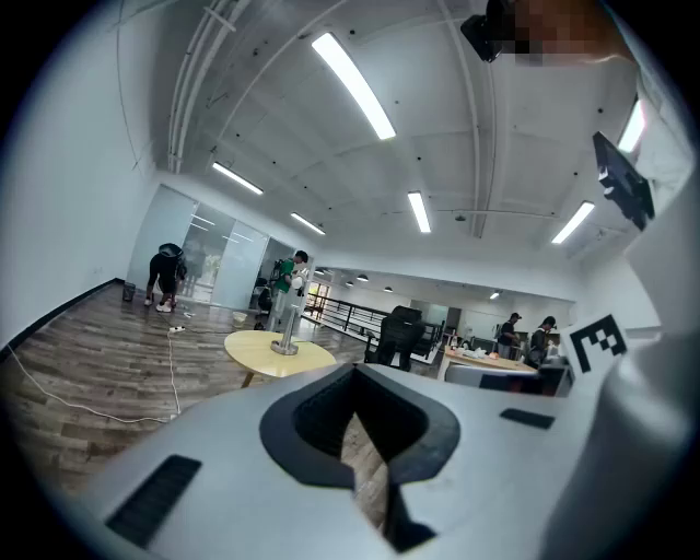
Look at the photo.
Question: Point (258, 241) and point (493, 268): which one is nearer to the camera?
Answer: Point (493, 268), I think.

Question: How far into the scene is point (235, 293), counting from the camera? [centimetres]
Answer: Depth: 417 cm.

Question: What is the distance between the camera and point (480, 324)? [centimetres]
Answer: The depth is 539 cm.

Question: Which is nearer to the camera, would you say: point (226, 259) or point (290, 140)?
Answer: Point (290, 140) is closer.

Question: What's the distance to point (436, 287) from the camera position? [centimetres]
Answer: 609 cm.

